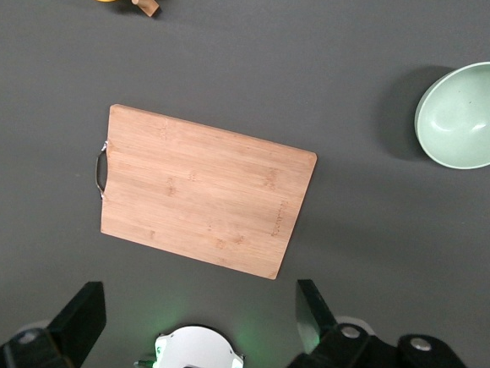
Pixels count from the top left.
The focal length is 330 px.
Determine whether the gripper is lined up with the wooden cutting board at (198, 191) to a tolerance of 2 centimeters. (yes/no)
No
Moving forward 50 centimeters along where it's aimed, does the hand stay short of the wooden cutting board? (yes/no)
No
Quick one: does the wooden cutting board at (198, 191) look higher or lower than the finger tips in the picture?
Higher
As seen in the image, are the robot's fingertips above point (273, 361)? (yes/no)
Yes
